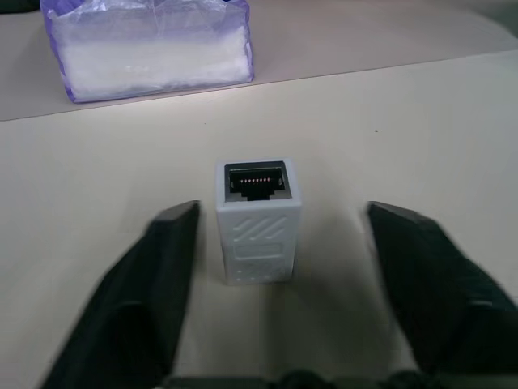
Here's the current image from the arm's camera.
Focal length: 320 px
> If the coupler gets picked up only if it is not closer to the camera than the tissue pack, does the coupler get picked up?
No
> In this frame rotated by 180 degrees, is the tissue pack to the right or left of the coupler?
Right
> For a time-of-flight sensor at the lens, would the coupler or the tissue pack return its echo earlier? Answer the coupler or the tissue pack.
The coupler
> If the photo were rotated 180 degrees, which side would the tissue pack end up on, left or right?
Right
